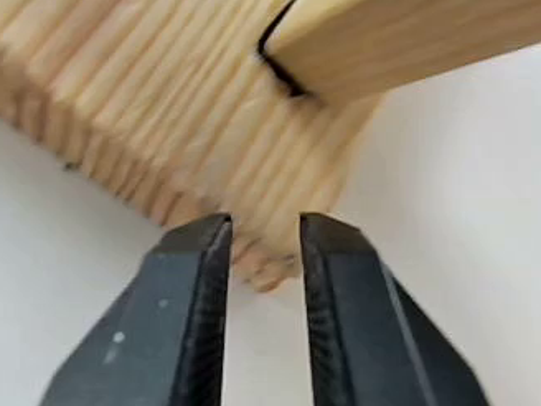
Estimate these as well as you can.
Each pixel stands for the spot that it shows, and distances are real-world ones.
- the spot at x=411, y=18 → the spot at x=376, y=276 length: 4.1 cm.
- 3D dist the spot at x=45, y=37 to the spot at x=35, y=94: 1.0 cm.
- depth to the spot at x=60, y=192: 10.4 cm.
